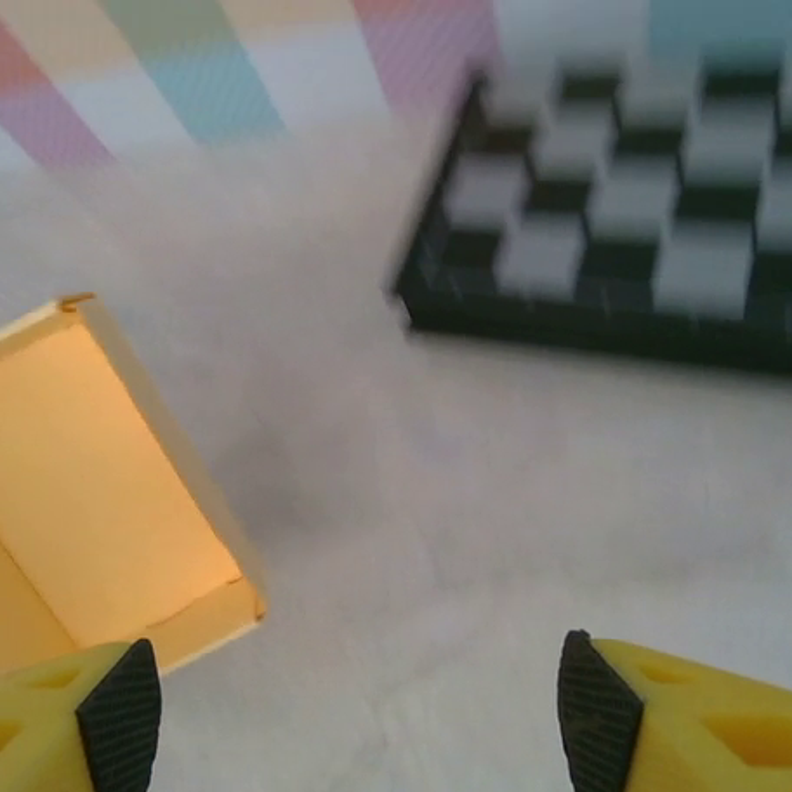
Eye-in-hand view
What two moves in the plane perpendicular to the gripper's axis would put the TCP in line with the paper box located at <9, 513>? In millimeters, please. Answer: It's 146 mm to the left and 91 mm down in the gripper's frame.
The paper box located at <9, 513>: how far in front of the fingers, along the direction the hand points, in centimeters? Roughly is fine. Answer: About 17 cm along the axis.
